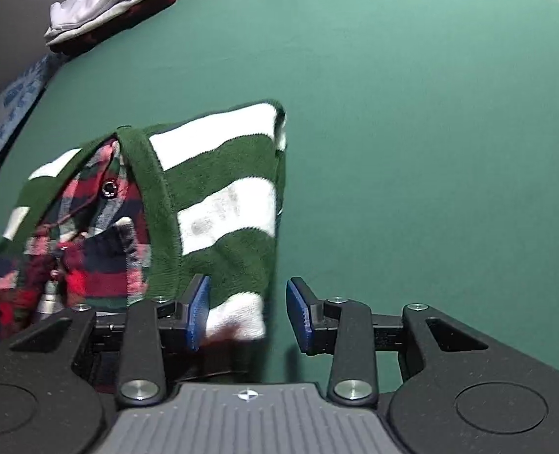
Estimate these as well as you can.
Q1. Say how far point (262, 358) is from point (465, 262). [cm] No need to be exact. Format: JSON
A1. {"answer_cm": 12}

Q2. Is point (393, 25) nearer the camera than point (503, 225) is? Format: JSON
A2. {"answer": false}

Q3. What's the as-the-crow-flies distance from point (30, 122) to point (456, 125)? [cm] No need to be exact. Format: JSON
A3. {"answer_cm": 59}

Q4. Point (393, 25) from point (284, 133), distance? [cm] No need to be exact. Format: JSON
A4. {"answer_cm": 16}

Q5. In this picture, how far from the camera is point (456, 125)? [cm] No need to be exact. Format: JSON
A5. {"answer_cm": 22}

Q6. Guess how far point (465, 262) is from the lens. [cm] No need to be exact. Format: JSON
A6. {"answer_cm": 18}

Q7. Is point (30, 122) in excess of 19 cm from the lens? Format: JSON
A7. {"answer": true}

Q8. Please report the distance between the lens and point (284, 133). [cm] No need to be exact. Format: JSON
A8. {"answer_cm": 26}

